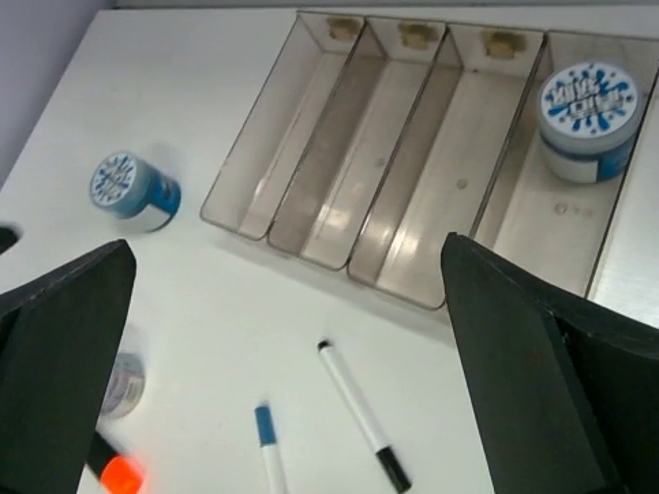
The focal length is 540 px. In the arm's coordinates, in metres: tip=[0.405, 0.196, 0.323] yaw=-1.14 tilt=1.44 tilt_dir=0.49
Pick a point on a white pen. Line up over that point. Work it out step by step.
White pen: pixel (367, 425)
Spot straight below the gripper: (481, 404)
Gap right in the picture ~ -0.084 m
Gap up in the picture ~ -0.008 m
Picture right, in the arm's axes = (cos(yaw), sin(yaw)) = (cos(-1.14), sin(-1.14)) = (0.418, -0.909)
Picture up, in the arm's axes = (-sin(yaw), cos(yaw)) = (0.909, 0.418)
Move = gap right * picture right + gap up * picture up = -0.084 * (0.418, -0.909) + (-0.008) * (0.909, 0.418) = (-0.042, 0.073) m
Target = tip + move = (0.405, 0.196) + (-0.042, 0.073) = (0.363, 0.269) m
Distance to move = sqrt((-0.042)**2 + 0.073**2) = 0.084 m
Lined up already (within 0.02 m)? 0.084 >= 0.02, so no
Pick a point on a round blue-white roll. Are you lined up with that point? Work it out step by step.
Round blue-white roll: pixel (128, 189)
Spot straight below the gripper: (481, 404)
Gap right in the picture ~ -0.284 m
Gap up in the picture ~ 0.206 m
Picture right, in the arm's axes = (cos(yaw), sin(yaw)) = (cos(-1.14), sin(-1.14)) = (0.418, -0.909)
Picture up, in the arm's axes = (-sin(yaw), cos(yaw)) = (0.909, 0.418)
Move = gap right * picture right + gap up * picture up = -0.284 * (0.418, -0.909) + 0.206 * (0.909, 0.418) = (0.069, 0.344) m
Target = tip + move = (0.405, 0.196) + (0.069, 0.344) = (0.474, 0.540) m
Distance to move = sqrt(0.069**2 + 0.344**2) = 0.351 m
Lined up (within 0.02 m)? 0.351 >= 0.02, so no
